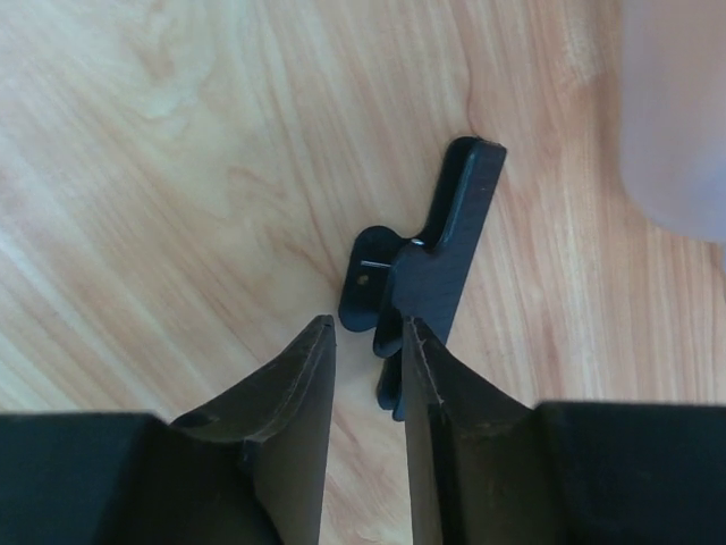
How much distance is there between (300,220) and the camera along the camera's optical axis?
0.473ft

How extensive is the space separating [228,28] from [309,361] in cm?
8.3

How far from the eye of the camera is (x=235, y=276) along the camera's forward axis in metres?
0.14

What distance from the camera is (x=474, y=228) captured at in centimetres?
15.9

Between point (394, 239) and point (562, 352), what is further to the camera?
point (562, 352)

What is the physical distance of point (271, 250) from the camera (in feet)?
0.47

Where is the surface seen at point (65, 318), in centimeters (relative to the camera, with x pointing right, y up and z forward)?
(-7.9, -1.2, 12.9)

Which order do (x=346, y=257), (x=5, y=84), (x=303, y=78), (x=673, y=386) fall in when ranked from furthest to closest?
(x=673, y=386)
(x=346, y=257)
(x=303, y=78)
(x=5, y=84)

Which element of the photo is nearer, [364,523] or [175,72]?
[175,72]

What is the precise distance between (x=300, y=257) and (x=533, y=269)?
0.306 ft

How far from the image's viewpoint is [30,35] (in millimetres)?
105

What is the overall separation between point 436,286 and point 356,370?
0.04 meters

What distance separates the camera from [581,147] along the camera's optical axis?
17.4cm

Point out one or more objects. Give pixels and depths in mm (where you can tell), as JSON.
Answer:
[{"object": "black clip", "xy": [435, 244], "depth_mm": 153}, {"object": "pink scoop", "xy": [724, 114]}]

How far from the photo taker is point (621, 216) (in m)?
0.20

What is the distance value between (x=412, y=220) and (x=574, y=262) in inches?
3.09

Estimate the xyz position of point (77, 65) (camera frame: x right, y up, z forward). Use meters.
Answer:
(-0.065, 0.047, 0.110)

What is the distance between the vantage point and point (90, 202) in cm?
12.1
